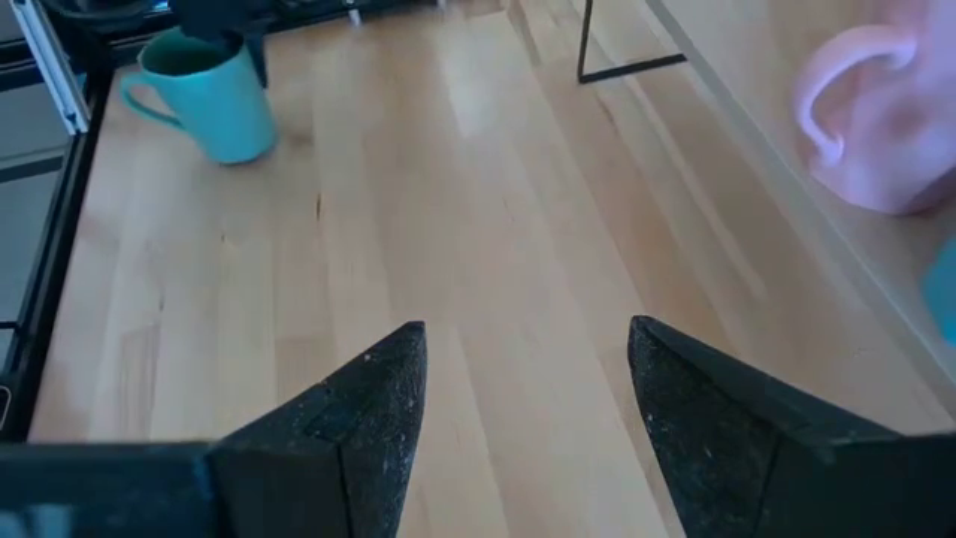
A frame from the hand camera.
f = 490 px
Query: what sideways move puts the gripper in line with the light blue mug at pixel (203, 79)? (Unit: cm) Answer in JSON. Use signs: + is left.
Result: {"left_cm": 23.4}
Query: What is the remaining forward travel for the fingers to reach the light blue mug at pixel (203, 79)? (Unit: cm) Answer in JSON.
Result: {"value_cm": 32.7}
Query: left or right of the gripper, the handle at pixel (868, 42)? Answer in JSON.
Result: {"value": "right"}
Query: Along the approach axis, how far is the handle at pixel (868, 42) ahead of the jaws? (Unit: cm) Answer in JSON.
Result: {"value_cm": 8.9}
